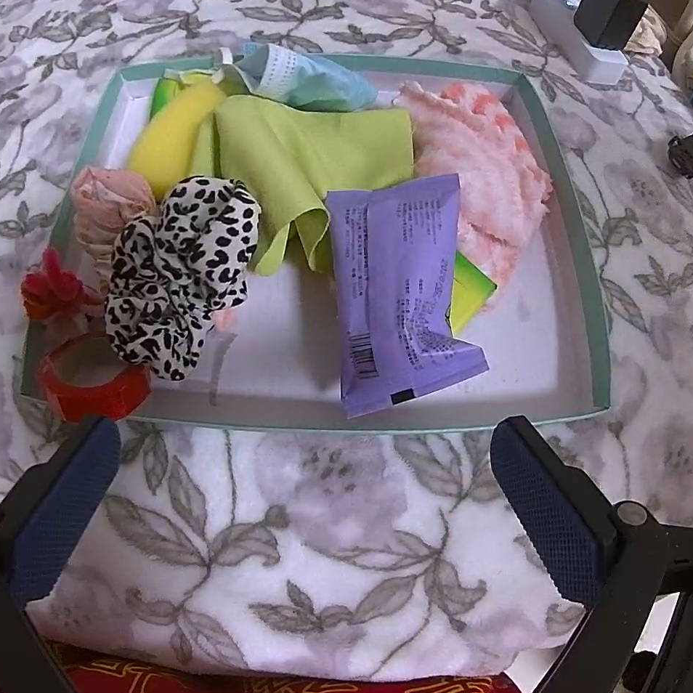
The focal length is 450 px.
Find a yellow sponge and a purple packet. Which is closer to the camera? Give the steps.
Yellow sponge: at (171, 131), depth: about 21.9 cm
Purple packet: at (396, 283), depth: about 17.4 cm
Comparison: 17.4 < 21.9
Closer: purple packet
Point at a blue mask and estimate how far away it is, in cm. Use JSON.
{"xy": [309, 76], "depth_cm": 19.9}
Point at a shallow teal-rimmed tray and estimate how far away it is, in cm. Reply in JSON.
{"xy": [563, 181], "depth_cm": 23.0}
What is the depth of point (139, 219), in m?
0.18
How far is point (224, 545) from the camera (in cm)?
18.4
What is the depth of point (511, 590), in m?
0.16
